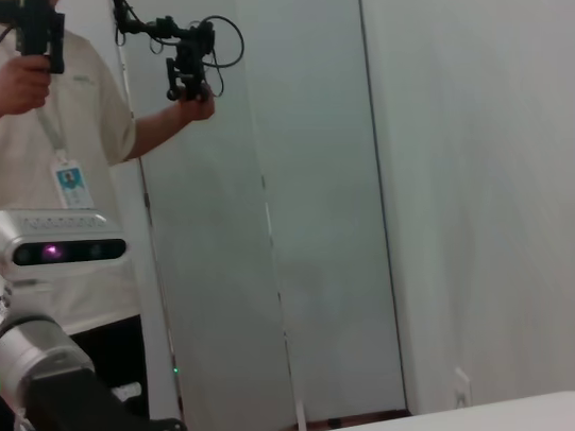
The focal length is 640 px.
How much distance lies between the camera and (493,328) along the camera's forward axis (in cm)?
136.4

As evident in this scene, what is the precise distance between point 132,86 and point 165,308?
73.2 centimetres

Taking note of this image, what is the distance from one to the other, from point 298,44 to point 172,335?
1.04 metres

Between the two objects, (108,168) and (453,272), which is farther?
(453,272)

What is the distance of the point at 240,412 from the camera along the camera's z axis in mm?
2228

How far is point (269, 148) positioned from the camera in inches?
81.01

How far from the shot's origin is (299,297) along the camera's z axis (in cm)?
215.1

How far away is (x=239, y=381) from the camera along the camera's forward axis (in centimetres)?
220.9

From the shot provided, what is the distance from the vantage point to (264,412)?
2.23 meters

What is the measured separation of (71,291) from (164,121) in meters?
0.43

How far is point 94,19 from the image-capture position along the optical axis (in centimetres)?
191.1

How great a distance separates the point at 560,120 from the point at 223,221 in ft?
4.28

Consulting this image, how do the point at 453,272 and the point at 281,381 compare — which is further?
the point at 281,381

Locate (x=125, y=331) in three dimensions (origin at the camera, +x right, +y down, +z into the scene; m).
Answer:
(-0.320, 0.231, 1.289)

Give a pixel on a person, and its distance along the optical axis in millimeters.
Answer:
(50, 115), 1184 millimeters

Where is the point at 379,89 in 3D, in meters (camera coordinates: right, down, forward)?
(0.274, -0.374, 1.904)

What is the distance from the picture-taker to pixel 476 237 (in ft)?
4.52

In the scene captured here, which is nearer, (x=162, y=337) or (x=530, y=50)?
(x=530, y=50)
